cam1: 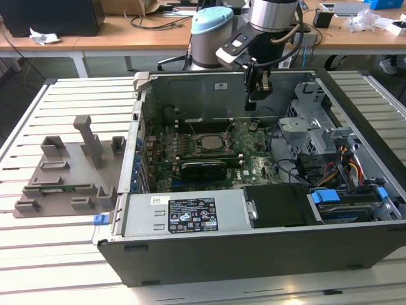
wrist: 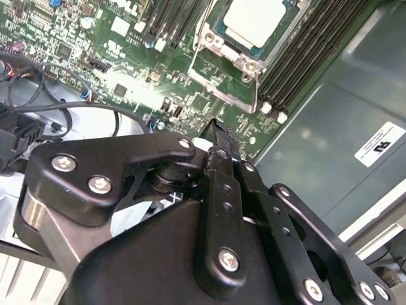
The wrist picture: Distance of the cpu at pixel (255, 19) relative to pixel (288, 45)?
42 millimetres

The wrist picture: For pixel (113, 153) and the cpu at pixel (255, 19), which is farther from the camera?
the cpu at pixel (255, 19)

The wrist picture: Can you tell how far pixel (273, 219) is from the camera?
91 millimetres

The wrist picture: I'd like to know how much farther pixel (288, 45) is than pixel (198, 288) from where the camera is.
173 millimetres

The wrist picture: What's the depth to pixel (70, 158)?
76 millimetres

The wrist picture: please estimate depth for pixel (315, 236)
105 millimetres

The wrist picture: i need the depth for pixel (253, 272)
73 millimetres

